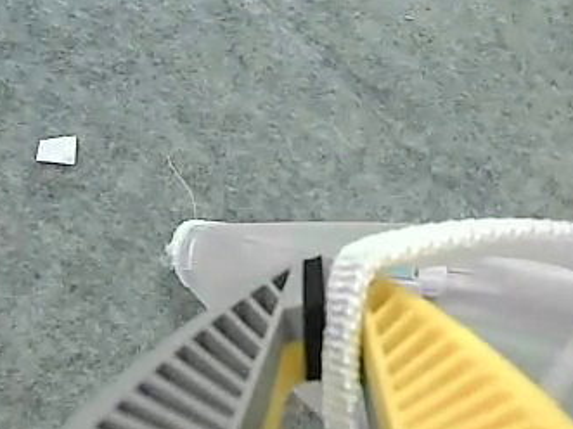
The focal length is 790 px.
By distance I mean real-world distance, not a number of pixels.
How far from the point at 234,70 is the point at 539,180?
0.492 ft

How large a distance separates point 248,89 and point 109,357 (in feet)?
0.416

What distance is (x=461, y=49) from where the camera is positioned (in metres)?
0.379

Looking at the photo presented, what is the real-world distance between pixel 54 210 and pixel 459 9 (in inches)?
8.57

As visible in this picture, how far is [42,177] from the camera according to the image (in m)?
0.313

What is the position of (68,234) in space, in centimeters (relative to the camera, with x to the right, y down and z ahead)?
(-8.2, 0.7, 30.7)

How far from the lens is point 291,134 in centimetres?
34.2

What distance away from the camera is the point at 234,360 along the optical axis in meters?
0.111

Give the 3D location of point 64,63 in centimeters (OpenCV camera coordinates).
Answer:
(-9.2, -6.3, 33.3)

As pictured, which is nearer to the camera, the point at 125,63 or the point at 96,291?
the point at 96,291

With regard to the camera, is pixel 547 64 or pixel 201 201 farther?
pixel 547 64

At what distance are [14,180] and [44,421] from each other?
9.0cm

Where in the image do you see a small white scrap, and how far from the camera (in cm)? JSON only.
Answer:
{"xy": [57, 153], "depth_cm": 31.8}

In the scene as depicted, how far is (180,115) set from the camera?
13.18 inches

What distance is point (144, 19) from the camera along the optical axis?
0.349 meters

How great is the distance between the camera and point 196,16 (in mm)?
355

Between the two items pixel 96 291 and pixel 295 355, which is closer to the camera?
pixel 295 355

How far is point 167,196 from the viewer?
32.0 cm
